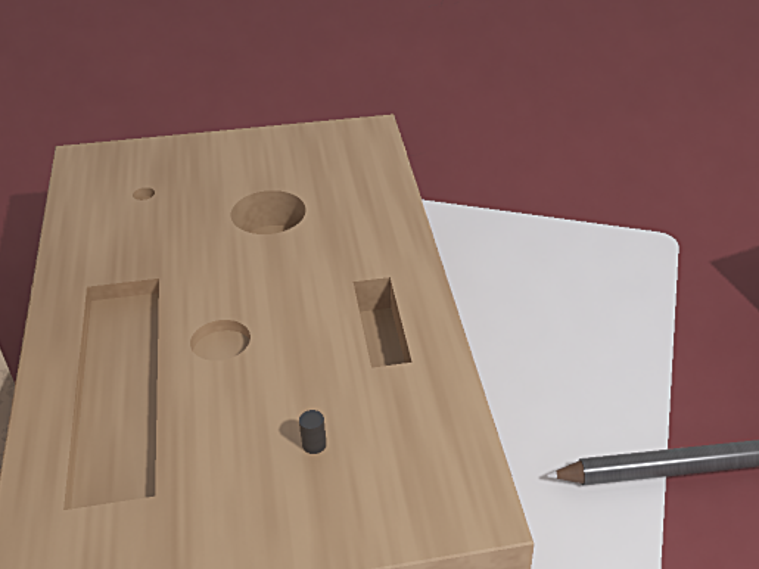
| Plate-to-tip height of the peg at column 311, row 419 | 0.9 cm |
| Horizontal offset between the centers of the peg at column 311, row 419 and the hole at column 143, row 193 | 12.5 cm |
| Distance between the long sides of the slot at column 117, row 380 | 2.0 cm |
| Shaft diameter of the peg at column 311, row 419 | 0.6 cm |
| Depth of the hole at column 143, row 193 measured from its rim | 0.3 cm |
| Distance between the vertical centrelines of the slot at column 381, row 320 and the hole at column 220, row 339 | 4.4 cm |
